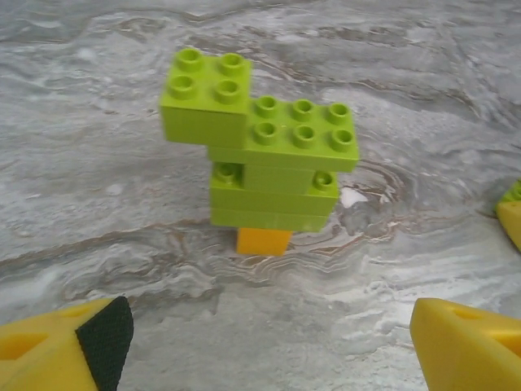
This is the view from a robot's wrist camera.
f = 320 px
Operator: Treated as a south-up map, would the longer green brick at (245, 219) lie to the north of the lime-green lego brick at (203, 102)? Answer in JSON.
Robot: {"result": "yes"}
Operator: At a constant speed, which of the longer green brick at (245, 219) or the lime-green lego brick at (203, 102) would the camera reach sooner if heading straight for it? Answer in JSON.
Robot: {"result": "the lime-green lego brick"}
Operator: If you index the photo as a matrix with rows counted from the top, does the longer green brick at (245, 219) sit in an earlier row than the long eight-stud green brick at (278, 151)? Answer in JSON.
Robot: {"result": "no"}
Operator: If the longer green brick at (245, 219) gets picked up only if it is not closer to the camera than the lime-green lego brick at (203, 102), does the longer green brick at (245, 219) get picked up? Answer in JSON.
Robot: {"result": "yes"}
